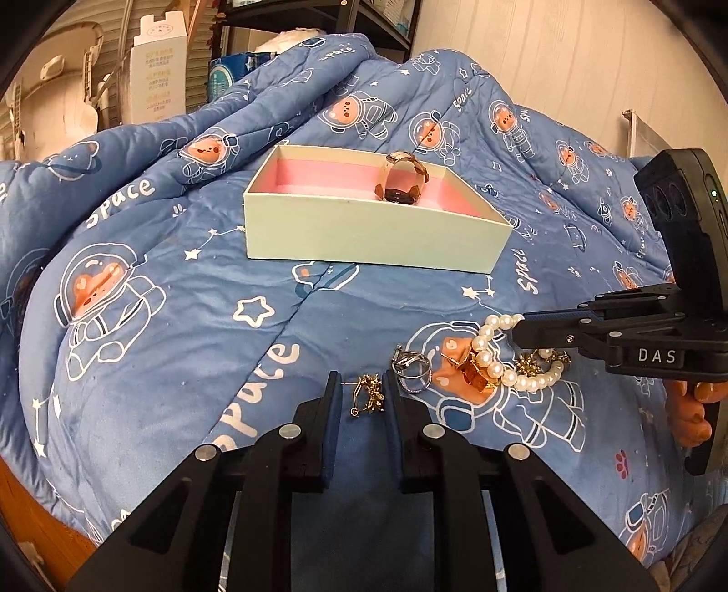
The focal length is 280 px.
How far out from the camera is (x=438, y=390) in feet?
0.43

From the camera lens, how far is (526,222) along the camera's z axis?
33.7cm

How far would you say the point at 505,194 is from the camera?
41.7 centimetres

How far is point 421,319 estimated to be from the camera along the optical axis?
168 millimetres

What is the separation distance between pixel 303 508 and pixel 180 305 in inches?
4.83

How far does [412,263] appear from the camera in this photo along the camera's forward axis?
0.675 ft

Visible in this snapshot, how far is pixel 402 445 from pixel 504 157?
22.43 inches

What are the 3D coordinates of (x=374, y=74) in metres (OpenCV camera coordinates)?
(0.019, -0.399, 0.356)

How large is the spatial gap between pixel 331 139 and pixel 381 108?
0.09m

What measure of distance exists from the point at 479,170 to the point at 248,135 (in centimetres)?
37.9

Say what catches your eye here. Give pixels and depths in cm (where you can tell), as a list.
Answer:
- small gold earring (367, 392): 12.5 cm
- silver ring (412, 368)
- blue quilt (181, 318): 12.8 cm

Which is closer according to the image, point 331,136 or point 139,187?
point 139,187

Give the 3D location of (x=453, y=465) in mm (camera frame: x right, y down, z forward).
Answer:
(24, 42, 63)

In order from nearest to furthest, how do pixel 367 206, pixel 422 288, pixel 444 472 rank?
pixel 444 472 < pixel 367 206 < pixel 422 288

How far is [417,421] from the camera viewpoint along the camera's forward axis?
8.6 centimetres

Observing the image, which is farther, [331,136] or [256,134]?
[331,136]

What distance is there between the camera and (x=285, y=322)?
148mm

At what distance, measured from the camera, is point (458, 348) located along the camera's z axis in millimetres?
155
